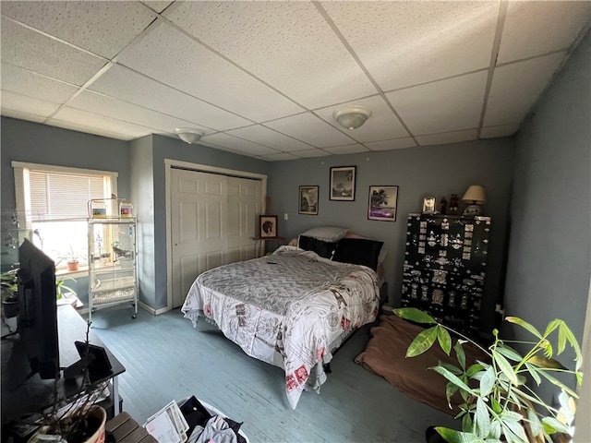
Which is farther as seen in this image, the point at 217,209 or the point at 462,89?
the point at 217,209

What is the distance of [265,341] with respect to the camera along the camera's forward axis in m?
2.02

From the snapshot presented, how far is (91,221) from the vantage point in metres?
2.78

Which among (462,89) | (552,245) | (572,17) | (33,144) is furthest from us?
(33,144)

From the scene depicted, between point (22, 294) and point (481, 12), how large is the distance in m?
2.20

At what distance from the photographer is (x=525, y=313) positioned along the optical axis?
5.15ft

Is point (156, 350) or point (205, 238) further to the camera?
point (205, 238)

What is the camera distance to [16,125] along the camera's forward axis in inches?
95.8

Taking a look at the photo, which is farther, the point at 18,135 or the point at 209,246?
the point at 209,246

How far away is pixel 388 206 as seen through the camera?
340cm

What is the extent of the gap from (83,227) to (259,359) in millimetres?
2770

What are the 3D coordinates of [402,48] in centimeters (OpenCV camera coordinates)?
(55, -89, 121)

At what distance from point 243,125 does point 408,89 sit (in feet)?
5.17

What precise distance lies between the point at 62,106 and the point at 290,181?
9.86 feet

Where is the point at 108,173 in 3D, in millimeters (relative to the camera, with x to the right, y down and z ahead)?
(-2462, -626, 3113)

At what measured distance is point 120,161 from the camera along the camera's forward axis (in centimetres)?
323

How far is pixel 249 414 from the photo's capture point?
1.68 metres

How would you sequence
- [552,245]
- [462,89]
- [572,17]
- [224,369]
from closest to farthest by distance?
1. [572,17]
2. [552,245]
3. [462,89]
4. [224,369]

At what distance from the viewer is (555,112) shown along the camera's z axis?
54.7 inches

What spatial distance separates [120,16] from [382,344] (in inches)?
119

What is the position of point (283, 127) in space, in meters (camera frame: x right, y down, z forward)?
(-0.13, -1.01, 2.54)

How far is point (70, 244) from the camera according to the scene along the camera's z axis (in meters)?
2.93

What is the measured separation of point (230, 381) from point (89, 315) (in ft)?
7.14
